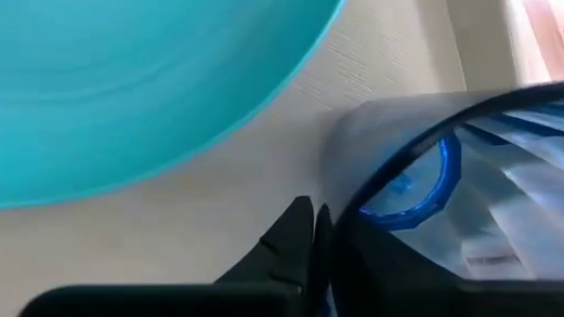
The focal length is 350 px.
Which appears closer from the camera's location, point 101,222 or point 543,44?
point 101,222

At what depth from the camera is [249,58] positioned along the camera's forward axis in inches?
5.45

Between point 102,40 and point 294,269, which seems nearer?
point 294,269

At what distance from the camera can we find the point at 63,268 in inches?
6.07

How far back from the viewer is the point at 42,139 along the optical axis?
0.134 metres

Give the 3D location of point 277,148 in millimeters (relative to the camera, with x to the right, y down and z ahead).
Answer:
(-2, -5, 167)

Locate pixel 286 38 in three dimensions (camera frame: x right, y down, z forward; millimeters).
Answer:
(2, -46, 133)

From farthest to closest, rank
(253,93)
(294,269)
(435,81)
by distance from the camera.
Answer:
1. (435,81)
2. (253,93)
3. (294,269)

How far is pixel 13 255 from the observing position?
147mm

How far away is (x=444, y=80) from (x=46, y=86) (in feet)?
0.602

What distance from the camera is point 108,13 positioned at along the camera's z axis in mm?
136

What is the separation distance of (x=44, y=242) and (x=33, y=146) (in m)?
0.045

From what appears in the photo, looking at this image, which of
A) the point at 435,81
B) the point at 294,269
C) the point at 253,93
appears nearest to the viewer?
the point at 294,269

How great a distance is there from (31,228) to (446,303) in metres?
0.164

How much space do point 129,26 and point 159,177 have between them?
0.211 feet

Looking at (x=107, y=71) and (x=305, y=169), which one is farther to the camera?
(x=305, y=169)

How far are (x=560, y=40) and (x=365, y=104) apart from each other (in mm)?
126

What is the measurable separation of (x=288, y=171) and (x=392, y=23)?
8.8 cm

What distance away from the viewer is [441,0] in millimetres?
170

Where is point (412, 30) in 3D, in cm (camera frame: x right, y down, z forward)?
(6.5, -6.3, 17.0)

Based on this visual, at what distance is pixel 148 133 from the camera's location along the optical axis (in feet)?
0.449

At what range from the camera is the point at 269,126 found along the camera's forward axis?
0.535 feet

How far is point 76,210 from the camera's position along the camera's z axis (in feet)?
0.495
